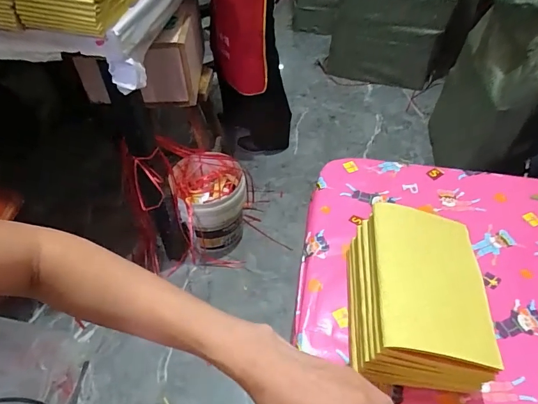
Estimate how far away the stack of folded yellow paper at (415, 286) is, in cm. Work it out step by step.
Edges: (424, 210), (424, 388)
Real size ~ 18.7 cm
Apparent size = 388 - 210 = 178 px
Focal length ~ 390 px
Distance = focal length * real size / apparent size = 390 * 18.7 / 178 = 41.0 cm
